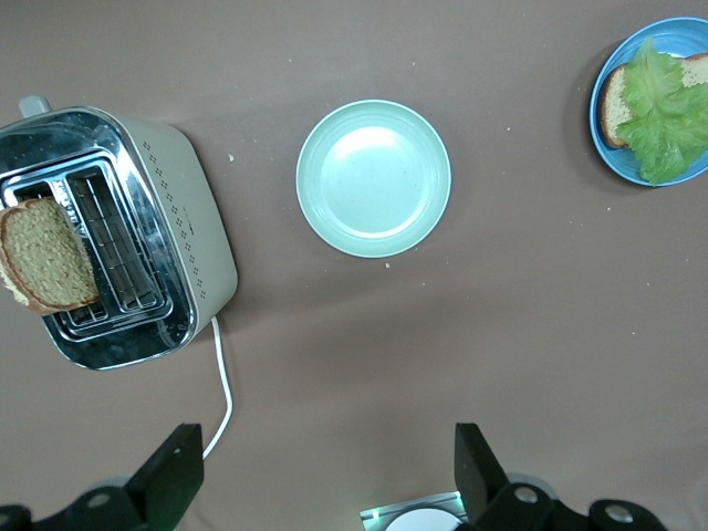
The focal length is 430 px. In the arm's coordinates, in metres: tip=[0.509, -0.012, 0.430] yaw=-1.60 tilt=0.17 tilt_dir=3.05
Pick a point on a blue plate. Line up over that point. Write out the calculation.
Blue plate: at (372, 181)
Spot straight below the gripper: (353, 235)
Gap right in the image ≈ 0.026 m
Gap up in the image ≈ 0.071 m
Image right, in the arm's axes = (cos(yaw), sin(yaw)) = (cos(-1.60), sin(-1.60)) = (-0.029, -1.000)
Image up, in the arm's axes = (-sin(yaw), cos(yaw)) = (1.000, -0.029)
Move = gap right × image right + gap up × image up = 0.026 × (-0.029, -1.000) + 0.071 × (1.000, -0.029) = (0.070, -0.028) m
New position = tip + move = (0.509, -0.012) + (0.070, -0.028) = (0.579, -0.040) m
Length of the move = √(0.070² + (-0.028)²) = 0.075 m
Lined up before the move (within 0.02 m)? 0.075 ≥ 0.02, so no
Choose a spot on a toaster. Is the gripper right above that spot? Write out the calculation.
Toaster: at (126, 177)
Spot straight below the gripper: (353, 235)
Gap right in the image ≈ -0.204 m
Gap up in the image ≈ 0.089 m
Image right, in the arm's axes = (cos(yaw), sin(yaw)) = (cos(-1.60), sin(-1.60)) = (-0.029, -1.000)
Image up, in the arm's axes = (-sin(yaw), cos(yaw)) = (1.000, -0.029)
Move = gap right × image right + gap up × image up = -0.204 × (-0.029, -1.000) + 0.089 × (1.000, -0.029) = (0.095, 0.201) m
New position = tip + move = (0.509, -0.012) + (0.095, 0.201) = (0.604, 0.189) m
Length of the move = √(0.095² + 0.201²) = 0.222 m
Lined up (within 0.02 m)? 0.222 ≥ 0.02, so no
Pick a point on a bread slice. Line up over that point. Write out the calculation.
Bread slice: at (45, 266)
Spot straight below the gripper: (353, 235)
Gap right in the image ≈ -0.277 m
Gap up in the image ≈ 0.013 m, after correcting for the viewing angle (in raw pixels, the point is below the landing spot)
Image right, in the arm's axes = (cos(yaw), sin(yaw)) = (cos(-1.60), sin(-1.60)) = (-0.029, -1.000)
Image up, in the arm's axes = (-sin(yaw), cos(yaw)) = (1.000, -0.029)
Move = gap right × image right + gap up × image up = -0.277 × (-0.029, -1.000) + 0.013 × (1.000, -0.029) = (0.021, 0.277) m
New position = tip + move = (0.509, -0.012) + (0.021, 0.277) = (0.530, 0.265) m
Length of the move = √(0.021² + 0.277²) = 0.278 m
Lined up before the move (within 0.02 m)? 0.278 ≥ 0.02, so no
